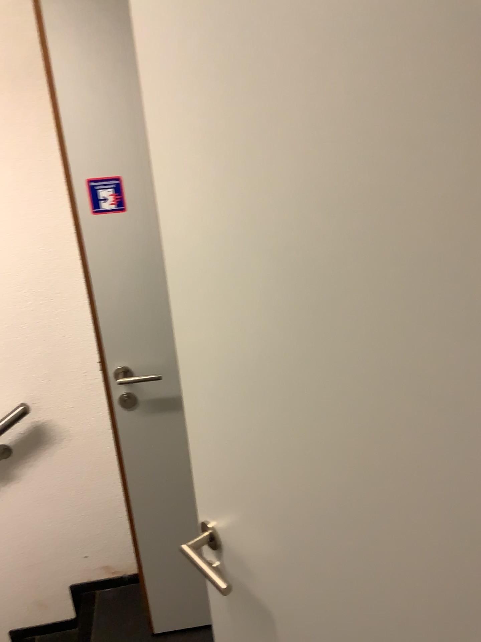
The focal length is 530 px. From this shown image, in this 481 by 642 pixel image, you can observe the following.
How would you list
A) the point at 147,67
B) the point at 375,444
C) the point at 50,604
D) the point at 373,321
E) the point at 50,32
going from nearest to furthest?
the point at 373,321
the point at 375,444
the point at 147,67
the point at 50,32
the point at 50,604

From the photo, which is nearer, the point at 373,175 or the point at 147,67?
the point at 373,175

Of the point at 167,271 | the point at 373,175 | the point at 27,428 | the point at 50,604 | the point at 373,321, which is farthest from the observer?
the point at 50,604

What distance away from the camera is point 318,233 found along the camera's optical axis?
1.73ft

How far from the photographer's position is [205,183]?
0.64 m

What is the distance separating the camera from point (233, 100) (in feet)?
1.89

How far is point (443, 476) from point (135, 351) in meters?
1.18

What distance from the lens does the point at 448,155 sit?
398 millimetres

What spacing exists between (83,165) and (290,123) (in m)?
0.97

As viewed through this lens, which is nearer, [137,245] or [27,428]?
[137,245]

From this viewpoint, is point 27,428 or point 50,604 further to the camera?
point 50,604

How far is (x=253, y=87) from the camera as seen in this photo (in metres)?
0.55

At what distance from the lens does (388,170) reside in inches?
17.5

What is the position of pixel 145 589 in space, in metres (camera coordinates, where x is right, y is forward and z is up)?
(-0.32, 1.83, -0.94)

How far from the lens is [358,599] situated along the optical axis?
2.05 ft

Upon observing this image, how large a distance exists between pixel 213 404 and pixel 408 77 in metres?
0.51

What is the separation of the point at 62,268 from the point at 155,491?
77cm

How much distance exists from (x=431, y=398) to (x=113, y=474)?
1702 millimetres

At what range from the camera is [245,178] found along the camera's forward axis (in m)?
0.59

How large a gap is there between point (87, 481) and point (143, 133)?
4.16ft

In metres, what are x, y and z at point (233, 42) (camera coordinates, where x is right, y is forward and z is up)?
(-0.01, 0.56, 0.28)

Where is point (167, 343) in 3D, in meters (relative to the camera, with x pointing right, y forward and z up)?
(-0.21, 1.57, -0.09)

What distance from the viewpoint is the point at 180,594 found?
1.83 m
